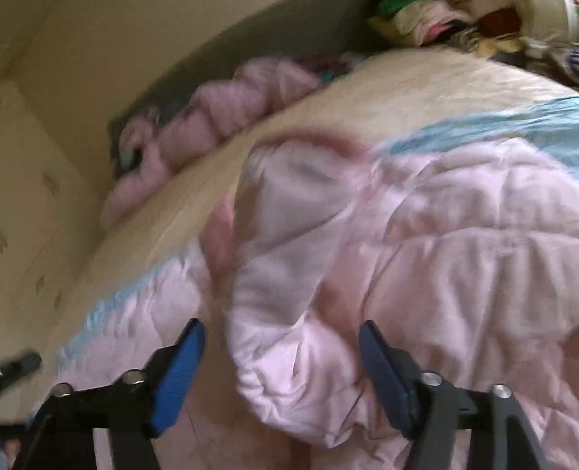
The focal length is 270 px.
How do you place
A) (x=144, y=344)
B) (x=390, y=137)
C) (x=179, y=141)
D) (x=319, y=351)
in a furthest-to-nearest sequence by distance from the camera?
(x=179, y=141), (x=390, y=137), (x=144, y=344), (x=319, y=351)

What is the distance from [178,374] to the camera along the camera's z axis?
0.254ft

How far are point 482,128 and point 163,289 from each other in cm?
48.8

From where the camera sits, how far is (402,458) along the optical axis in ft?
0.29

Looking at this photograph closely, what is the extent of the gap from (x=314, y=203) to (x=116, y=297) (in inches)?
20.37

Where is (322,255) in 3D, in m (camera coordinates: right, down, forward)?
(0.016, 0.010, 0.128)

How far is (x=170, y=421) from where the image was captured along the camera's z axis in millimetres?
63

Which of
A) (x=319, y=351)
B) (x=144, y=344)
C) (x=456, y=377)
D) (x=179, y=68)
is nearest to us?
(x=456, y=377)

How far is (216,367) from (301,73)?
3.458 feet

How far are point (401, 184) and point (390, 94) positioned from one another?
481mm

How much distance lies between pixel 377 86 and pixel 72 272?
96.06 inches

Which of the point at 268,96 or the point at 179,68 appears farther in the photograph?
the point at 179,68

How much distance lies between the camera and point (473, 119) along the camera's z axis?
0.31 m

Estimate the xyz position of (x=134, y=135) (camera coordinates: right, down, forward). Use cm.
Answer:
(-85.1, -57.3, 124.9)

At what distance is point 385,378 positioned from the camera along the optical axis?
0.266ft

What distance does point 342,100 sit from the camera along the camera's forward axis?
0.73m

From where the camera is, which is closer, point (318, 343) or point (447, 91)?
point (318, 343)

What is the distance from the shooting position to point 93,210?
214.3cm

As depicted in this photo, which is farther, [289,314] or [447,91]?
[447,91]

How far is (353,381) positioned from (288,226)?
0.323ft

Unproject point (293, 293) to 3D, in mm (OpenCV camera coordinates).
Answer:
(2, 29, 134)

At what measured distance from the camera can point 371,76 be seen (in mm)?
835

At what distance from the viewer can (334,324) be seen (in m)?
0.18
